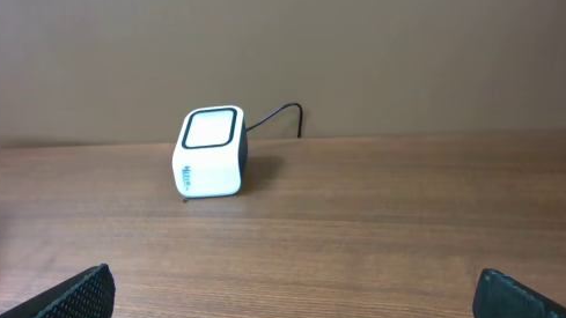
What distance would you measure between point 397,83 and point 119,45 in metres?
0.461

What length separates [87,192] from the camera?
570 millimetres

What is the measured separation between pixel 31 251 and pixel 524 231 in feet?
1.793

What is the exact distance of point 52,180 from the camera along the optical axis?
62.7 centimetres

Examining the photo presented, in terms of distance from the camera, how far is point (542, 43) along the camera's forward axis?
19.57 inches

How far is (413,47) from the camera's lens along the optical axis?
536 millimetres

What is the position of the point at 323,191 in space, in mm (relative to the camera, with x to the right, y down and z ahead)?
(53, 41, 484)

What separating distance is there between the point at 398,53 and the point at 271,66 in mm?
196

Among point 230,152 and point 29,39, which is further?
point 29,39

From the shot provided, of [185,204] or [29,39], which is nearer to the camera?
[185,204]

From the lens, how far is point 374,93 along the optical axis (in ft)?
1.907

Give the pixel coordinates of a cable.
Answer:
[300, 119]

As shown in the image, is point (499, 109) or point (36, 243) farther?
point (499, 109)

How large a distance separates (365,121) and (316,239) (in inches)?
10.70

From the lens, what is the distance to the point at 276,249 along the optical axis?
39.6cm

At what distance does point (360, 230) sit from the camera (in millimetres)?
404

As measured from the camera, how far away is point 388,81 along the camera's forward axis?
567 mm

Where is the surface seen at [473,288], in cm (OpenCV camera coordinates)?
(16.2, 11.0, 31.5)
